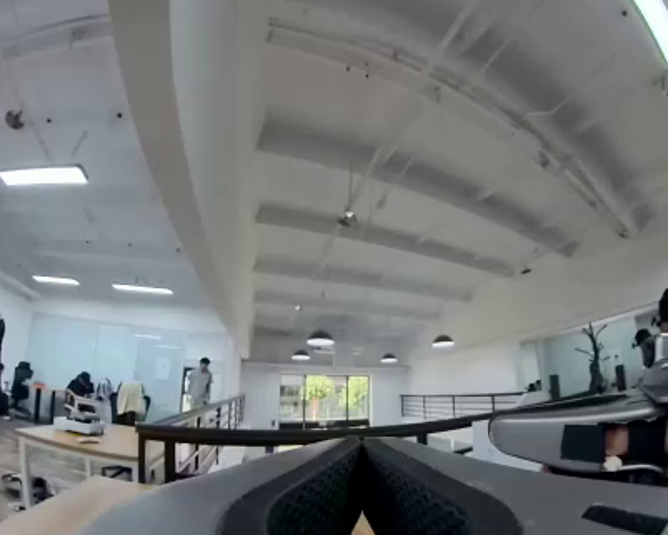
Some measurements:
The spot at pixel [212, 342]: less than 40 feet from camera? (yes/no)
Yes

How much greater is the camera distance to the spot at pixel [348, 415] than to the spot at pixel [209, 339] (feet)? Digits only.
2.9

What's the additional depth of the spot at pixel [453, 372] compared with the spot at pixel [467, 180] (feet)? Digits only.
10.3

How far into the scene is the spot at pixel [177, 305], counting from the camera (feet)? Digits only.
18.6

